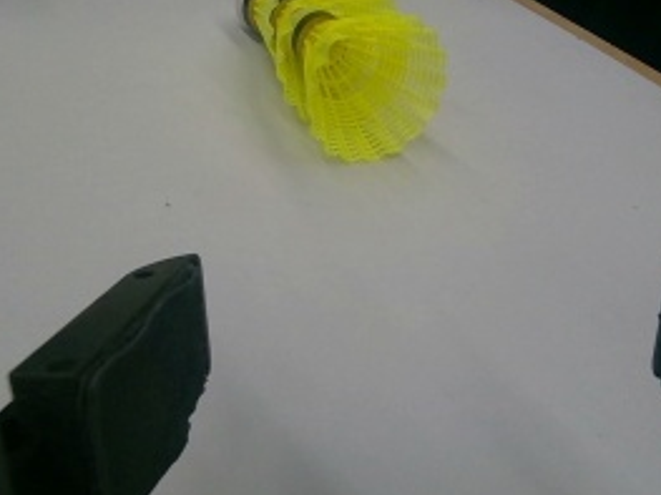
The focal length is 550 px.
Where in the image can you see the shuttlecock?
(350, 51)

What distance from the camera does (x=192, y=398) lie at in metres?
0.09

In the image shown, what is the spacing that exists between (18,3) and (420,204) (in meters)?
0.22

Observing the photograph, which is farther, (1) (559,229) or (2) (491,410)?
(1) (559,229)

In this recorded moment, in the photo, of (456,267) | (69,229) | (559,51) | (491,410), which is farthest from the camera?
(559,51)

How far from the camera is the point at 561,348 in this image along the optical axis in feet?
0.60

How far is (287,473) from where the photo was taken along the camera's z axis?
137 mm

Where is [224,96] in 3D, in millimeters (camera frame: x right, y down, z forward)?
(-47, -69, 254)

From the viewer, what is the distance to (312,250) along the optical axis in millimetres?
194

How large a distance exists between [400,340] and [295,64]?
0.13m

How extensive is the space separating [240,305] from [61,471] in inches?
4.21

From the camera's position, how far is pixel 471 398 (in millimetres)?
162

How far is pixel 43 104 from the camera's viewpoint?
22.5 cm

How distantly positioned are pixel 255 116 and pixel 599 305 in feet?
0.54

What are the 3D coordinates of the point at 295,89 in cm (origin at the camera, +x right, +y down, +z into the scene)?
(-1.4, -6.8, 23.7)

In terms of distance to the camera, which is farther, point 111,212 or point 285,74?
point 285,74

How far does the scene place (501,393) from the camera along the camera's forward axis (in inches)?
6.52

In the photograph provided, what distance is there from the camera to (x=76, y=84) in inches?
9.41
